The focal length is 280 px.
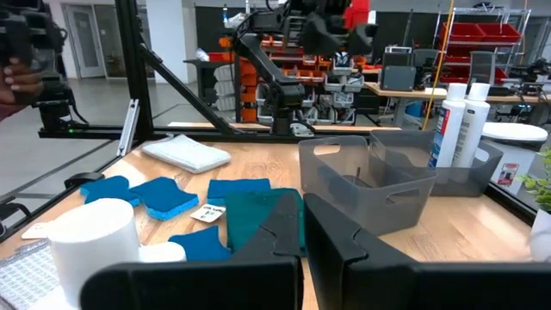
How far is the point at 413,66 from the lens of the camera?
2128 millimetres

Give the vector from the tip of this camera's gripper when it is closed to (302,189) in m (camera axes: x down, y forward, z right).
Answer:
(0.041, 0.386, 0.035)

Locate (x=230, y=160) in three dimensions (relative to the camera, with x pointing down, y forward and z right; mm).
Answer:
(8, 594, -100)

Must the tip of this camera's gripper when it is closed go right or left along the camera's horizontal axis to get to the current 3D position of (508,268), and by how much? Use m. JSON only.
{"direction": "right", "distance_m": 0.019}

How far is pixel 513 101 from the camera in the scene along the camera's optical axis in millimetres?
1946

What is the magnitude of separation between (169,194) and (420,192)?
369 mm

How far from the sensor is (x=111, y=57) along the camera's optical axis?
446.0cm

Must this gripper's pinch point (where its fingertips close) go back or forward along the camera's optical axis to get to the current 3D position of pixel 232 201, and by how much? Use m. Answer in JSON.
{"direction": "forward", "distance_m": 0.282}

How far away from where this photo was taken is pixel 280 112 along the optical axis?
71.6 cm

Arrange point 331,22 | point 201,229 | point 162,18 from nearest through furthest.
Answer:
point 201,229 < point 331,22 < point 162,18

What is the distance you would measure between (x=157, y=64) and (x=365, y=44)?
0.47 meters

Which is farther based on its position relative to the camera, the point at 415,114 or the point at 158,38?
the point at 158,38

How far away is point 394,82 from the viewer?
2.15 meters

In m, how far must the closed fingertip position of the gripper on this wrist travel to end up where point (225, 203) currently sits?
0.29

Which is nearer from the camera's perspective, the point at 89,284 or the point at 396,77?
the point at 89,284

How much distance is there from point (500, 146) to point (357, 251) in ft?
6.92

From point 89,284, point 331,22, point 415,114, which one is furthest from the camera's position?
point 415,114

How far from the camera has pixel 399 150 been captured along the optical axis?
22.64 inches

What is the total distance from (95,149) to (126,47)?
261.7 cm

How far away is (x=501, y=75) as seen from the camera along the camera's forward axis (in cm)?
350.7

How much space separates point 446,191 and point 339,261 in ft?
1.62

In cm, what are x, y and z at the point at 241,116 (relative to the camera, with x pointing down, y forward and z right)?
(-39.2, 273.2, -35.1)

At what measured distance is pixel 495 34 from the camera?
3499 mm

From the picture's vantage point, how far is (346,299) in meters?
0.06

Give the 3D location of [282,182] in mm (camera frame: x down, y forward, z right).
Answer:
(49, 517, 10)

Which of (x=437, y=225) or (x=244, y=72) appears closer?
(x=437, y=225)

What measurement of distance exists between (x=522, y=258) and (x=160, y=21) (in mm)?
4664
